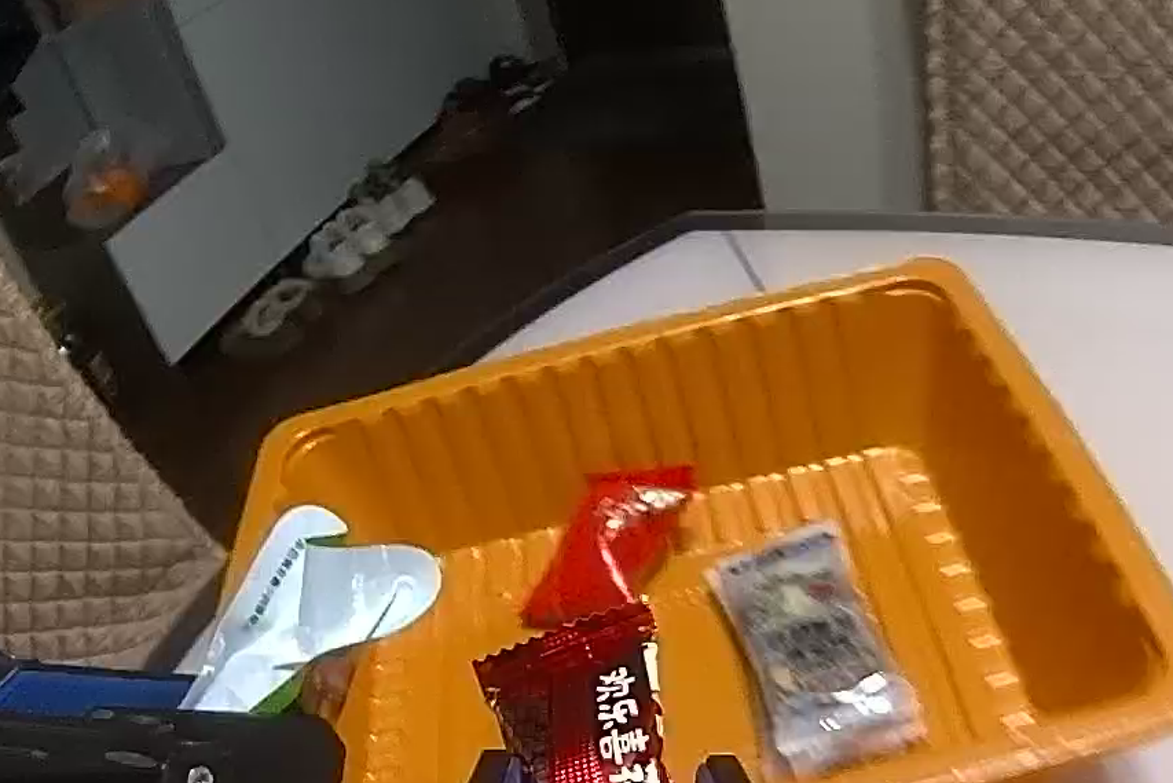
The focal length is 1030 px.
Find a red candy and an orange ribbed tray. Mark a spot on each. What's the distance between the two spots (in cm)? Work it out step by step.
Red candy: pixel (622, 527), depth: about 35.0 cm
Orange ribbed tray: pixel (873, 403), depth: about 38.0 cm
Gap in the image plane: about 10.7 cm
Depth gap = 38.0 - 35.0 = 3.0 cm
Straight-line distance = sqrt(gap in the image plane^2 + depth gap^2) = sqrt(10.7^2 + 3.0^2) = 11.1 cm
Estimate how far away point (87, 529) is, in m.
0.901
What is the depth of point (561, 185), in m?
2.417
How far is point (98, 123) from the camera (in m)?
2.010
